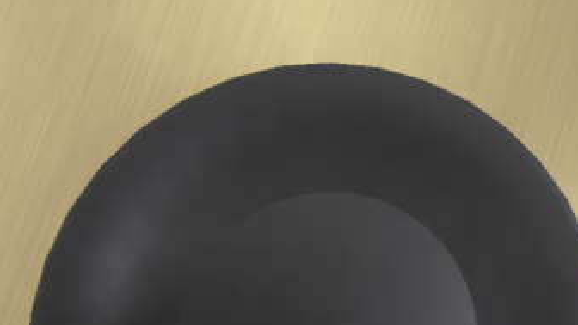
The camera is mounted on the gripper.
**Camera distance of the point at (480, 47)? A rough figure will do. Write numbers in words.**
Twenty-two centimetres

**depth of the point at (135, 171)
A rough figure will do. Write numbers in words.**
Nineteen centimetres

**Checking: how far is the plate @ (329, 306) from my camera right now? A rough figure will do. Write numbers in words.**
Twenty centimetres

